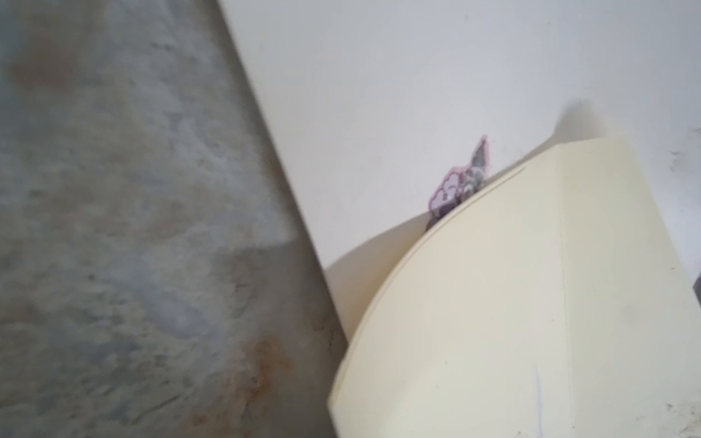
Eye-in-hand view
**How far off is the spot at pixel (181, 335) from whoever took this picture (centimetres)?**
Roughly 6.8 centimetres.

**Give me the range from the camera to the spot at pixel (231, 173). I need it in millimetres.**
Maybe 69 millimetres.

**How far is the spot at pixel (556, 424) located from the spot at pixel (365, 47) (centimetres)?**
The distance is about 15.1 centimetres.

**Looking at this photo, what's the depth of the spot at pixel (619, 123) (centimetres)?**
About 13.4 centimetres.

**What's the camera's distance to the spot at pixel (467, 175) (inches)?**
Somewhere near 3.8 inches.

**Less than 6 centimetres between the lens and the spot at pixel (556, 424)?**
no

